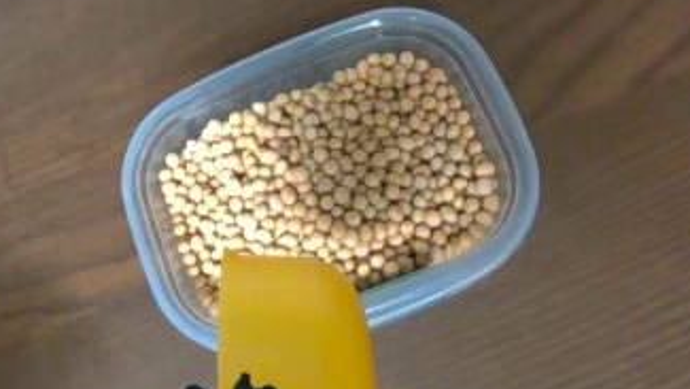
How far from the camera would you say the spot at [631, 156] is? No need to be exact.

It's roughly 35 cm from the lens.

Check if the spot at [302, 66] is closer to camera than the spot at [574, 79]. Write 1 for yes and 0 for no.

1

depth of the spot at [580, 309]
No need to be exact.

It's about 34 cm away.

